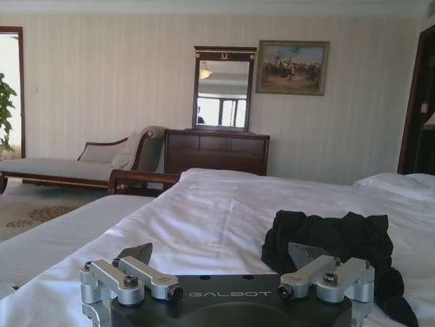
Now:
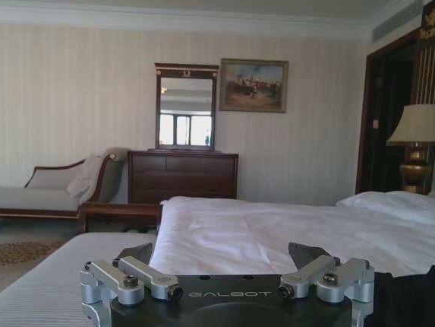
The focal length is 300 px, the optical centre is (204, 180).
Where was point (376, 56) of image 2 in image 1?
[430, 33]
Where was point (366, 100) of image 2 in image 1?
[415, 82]
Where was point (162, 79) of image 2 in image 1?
[201, 62]
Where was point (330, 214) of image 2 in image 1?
[330, 188]
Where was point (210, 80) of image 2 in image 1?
[247, 63]
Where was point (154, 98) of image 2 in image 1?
[193, 80]
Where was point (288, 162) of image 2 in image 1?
[324, 146]
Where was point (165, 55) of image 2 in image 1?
[205, 39]
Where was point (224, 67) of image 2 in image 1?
[261, 49]
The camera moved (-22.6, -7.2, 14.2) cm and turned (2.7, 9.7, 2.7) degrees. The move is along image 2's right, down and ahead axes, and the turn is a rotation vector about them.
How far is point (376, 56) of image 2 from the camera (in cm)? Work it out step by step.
In image 1: (430, 33)
Lens distortion: small
Corrected for the turn = (430, 33) rotated by (-2.7, -9.7, -2.7) degrees = (349, 55)
Parallax in x = 349 - 376 = -27 px
Pixels from centre = 349 - 204 = 145 px
Depth = (focal length * move right - pixels from centre * move ahead) / parallax = (300 * (-22.6) - 145 * 14.2) / (-27) = (-6780 - 2059) / (-27) = -8839 / (-27) = 327.4 cm
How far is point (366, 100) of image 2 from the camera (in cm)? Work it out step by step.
In image 1: (415, 82)
Lens distortion: small
Corrected for the turn = (415, 82) rotated by (-2.7, -9.7, -2.7) degrees = (341, 98)
Parallax in x = 341 - 366 = -25 px
Pixels from centre = 341 - 204 = 137 px
Depth = (focal length * move right - pixels from centre * move ahead) / parallax = (300 * (-22.6) - 137 * 14.2) / (-25) = (-6780 - 1945.4) / (-25) = -8725.4 / (-25) = 349.0 cm
